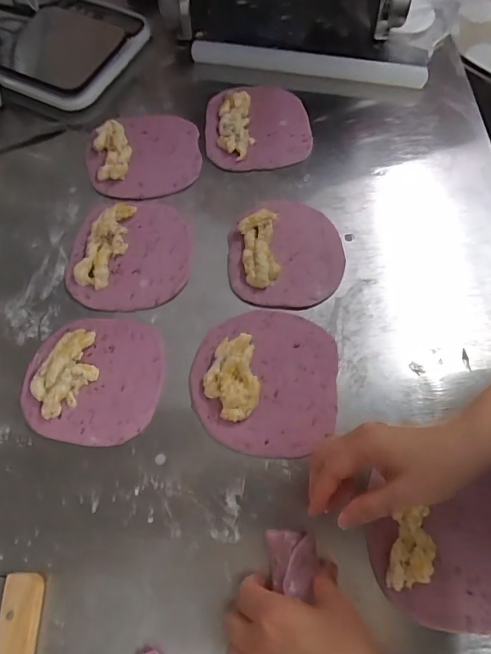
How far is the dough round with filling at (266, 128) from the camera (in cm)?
58.6
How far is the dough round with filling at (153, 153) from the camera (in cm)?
56.3
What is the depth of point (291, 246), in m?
0.494
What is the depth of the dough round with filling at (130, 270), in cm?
50.3
